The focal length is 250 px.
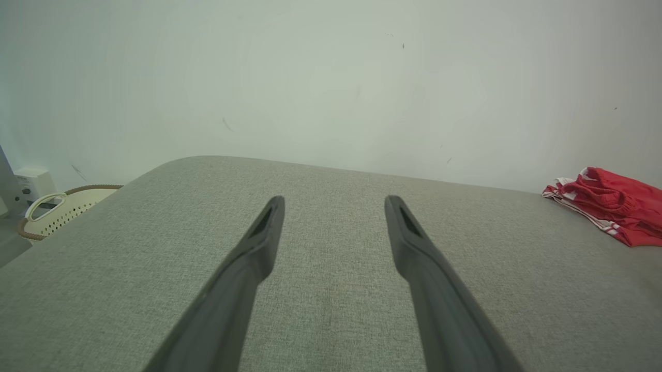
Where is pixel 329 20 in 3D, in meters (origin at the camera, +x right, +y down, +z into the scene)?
(0.002, -0.350, 0.492)

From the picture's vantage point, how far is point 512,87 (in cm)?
53.1

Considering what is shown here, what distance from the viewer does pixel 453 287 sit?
2.50 inches

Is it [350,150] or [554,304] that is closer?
[554,304]

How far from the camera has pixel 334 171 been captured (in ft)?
1.43

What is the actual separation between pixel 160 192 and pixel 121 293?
0.17 metres

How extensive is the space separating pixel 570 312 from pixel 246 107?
62.0 cm

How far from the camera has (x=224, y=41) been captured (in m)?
0.51

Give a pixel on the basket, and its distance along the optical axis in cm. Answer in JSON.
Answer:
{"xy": [62, 209], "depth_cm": 60.0}

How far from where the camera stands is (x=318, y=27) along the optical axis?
497mm

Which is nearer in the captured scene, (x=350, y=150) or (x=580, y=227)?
(x=580, y=227)

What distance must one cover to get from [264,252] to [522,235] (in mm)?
361

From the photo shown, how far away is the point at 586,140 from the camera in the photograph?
572 millimetres

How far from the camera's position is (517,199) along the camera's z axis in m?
0.43

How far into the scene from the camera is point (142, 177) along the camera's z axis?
0.39 m

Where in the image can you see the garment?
(611, 204)

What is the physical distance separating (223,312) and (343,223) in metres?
0.24

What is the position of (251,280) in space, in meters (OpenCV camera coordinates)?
(-0.024, 0.026, 0.076)

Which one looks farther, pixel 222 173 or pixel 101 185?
pixel 101 185
